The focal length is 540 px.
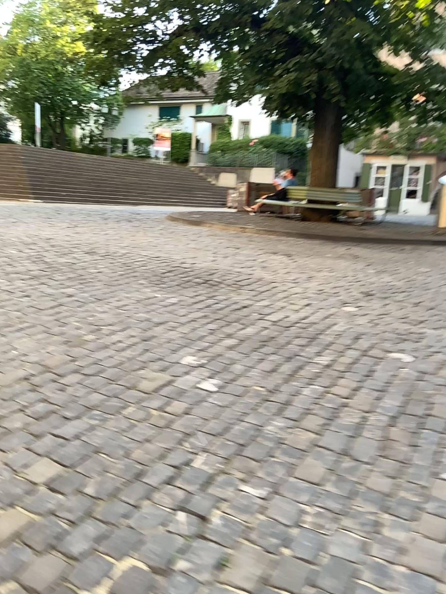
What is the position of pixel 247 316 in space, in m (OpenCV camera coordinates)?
(0.20, 0.16, 4.38)

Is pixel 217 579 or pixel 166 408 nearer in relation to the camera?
pixel 217 579

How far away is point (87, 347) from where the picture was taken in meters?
3.40

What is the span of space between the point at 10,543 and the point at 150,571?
458mm

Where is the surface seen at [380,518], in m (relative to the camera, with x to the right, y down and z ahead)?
(0.58, 0.81, 2.02)

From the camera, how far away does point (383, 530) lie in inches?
76.8

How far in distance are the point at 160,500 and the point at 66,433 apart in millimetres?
606

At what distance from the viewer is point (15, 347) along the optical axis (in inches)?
130

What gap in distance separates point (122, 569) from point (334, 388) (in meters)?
1.77

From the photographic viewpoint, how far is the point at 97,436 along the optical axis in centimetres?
238

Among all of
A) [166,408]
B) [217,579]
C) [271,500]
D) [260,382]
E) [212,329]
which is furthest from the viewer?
[212,329]

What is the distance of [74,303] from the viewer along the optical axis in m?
4.27

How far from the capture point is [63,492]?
1.98 metres

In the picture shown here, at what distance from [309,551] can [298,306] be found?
309 centimetres

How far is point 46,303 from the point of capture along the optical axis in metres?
4.22

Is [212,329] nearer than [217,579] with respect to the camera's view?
No

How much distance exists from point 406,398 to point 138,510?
1756 mm

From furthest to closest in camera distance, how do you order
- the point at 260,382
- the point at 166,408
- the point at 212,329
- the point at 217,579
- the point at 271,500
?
the point at 212,329 > the point at 260,382 > the point at 166,408 > the point at 271,500 > the point at 217,579

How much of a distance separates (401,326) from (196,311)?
5.44 feet

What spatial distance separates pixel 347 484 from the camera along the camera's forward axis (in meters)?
2.21

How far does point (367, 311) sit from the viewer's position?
188 inches

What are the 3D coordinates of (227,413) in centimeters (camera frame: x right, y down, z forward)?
(2, 58, 272)
